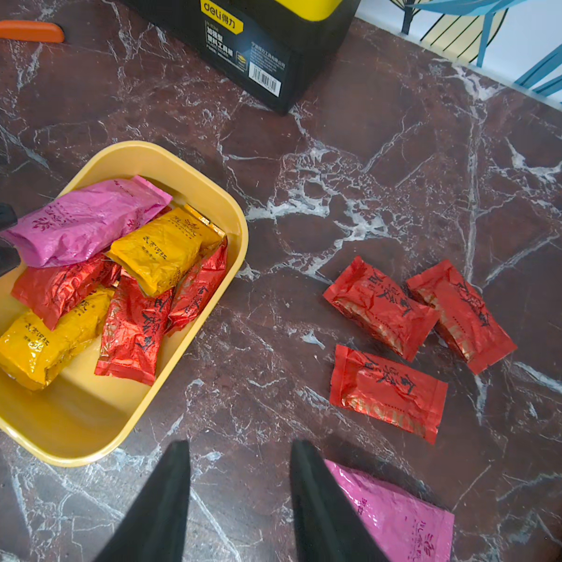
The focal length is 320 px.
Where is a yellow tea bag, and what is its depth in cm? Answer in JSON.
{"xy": [33, 352], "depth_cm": 26.7}
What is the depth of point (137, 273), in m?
0.265
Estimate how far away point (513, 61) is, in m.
0.422
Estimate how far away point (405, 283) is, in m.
0.347
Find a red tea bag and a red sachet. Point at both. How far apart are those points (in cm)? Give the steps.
Red tea bag: at (376, 387), depth ≈ 29.5 cm
Red sachet: at (469, 330), depth ≈ 31.1 cm
Difference in the image plane ≈ 11.0 cm
Depth difference = 31.1 − 29.5 = 1.6 cm
Distance = √(difference in the image plane² + depth difference²) = √(11.0² + 1.6²) = 11.1 cm
